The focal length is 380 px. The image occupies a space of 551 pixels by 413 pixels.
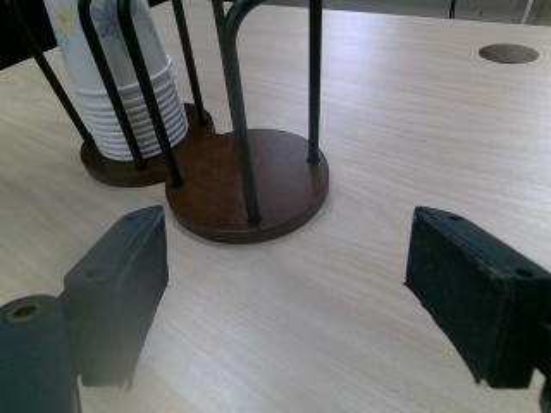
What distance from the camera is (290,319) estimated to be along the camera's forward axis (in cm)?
17.8

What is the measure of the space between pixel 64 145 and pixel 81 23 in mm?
157

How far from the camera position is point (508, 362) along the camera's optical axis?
0.234 feet

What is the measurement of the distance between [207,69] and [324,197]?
25.2cm

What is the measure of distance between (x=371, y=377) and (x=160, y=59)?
223mm

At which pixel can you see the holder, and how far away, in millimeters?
(252, 184), 191 millimeters

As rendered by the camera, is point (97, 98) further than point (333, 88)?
No

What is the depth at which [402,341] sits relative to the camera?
166mm

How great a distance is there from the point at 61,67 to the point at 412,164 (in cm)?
45.1

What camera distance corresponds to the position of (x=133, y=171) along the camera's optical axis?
0.259 metres

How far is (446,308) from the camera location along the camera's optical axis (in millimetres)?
85

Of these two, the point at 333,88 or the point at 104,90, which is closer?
the point at 104,90

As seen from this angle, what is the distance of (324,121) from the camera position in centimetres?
30.6

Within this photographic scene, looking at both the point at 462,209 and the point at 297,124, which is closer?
the point at 462,209

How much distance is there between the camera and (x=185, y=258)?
21.0 cm

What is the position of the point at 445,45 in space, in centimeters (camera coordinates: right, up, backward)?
(17.4, 16.6, -39.4)

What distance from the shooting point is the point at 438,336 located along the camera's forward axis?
166 millimetres

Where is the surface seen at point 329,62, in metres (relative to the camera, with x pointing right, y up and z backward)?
(0.055, 0.148, -0.389)
